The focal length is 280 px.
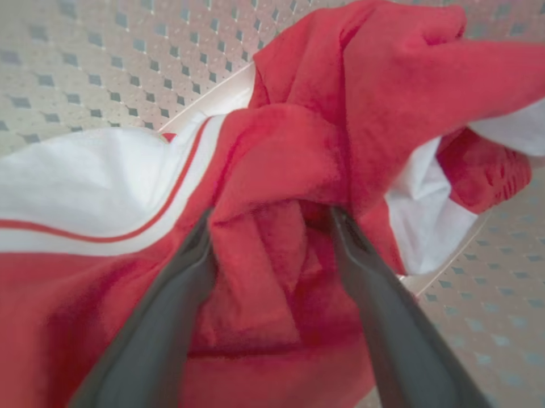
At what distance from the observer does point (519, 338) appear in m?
0.11

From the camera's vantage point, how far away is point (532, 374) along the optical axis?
98 millimetres

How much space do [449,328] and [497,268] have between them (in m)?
0.04

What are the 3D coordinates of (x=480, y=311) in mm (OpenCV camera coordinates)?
(106, 55, 134)

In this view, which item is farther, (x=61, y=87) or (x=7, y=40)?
(x=61, y=87)

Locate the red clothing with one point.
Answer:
(377,85)

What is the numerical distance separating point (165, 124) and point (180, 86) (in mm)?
28

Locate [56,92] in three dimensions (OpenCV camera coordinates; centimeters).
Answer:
(-9.0, -4.7, 11.5)

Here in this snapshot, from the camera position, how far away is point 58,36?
0.326ft

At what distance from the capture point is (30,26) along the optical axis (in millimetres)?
91

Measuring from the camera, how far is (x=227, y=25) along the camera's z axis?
14.7 cm

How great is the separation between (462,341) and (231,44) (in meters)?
0.20

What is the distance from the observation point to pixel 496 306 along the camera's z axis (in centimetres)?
13.0

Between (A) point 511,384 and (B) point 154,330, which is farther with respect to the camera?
(A) point 511,384

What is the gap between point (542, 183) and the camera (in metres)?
0.14

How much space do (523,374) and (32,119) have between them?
22.4 cm

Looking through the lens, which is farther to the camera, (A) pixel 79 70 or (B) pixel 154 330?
(A) pixel 79 70

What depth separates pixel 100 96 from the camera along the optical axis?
0.13 metres
